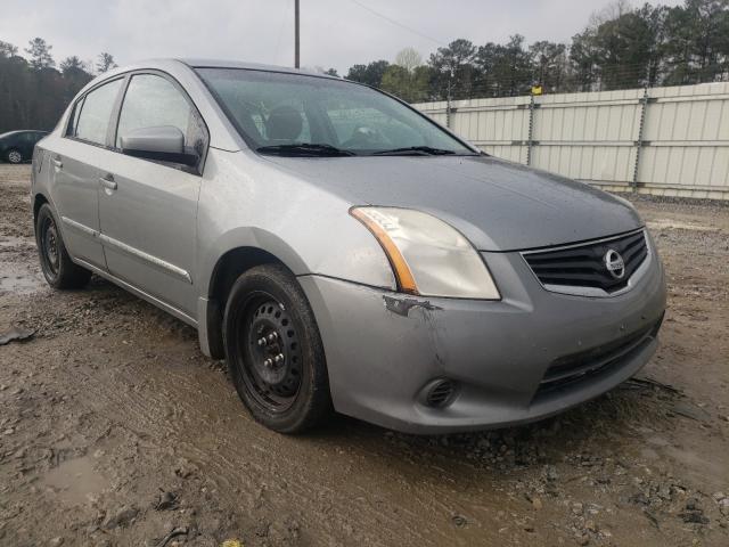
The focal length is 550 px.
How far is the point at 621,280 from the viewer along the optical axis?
208 centimetres

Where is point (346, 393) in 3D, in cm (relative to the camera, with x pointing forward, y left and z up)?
(195, 6, -43)

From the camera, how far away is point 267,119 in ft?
8.70

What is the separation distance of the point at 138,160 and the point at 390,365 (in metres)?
1.91

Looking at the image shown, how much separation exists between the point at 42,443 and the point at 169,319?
151cm

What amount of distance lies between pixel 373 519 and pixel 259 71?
2.42 m

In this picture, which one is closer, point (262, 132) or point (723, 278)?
point (262, 132)

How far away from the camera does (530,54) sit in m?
36.6

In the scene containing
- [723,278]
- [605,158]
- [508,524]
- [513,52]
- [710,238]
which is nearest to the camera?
[508,524]

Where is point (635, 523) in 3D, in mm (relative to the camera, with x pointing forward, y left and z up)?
(1779, -873, -807)

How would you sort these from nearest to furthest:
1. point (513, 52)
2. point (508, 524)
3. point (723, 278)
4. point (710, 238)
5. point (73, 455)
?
point (508, 524) → point (73, 455) → point (723, 278) → point (710, 238) → point (513, 52)

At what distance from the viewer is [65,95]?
1721 inches

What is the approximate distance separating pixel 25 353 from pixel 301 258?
206 centimetres

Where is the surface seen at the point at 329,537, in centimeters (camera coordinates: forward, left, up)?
(173, 11, -83)

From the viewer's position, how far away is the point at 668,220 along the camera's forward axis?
8406mm

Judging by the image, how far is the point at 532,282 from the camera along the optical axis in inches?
71.9

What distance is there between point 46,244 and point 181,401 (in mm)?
2600

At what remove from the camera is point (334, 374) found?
1.96 m

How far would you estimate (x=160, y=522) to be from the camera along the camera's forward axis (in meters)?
1.76

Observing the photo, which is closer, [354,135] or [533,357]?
[533,357]

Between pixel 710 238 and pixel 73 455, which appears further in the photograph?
pixel 710 238

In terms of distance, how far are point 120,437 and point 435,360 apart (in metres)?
1.38

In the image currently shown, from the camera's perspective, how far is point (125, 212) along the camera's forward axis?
2.96 metres
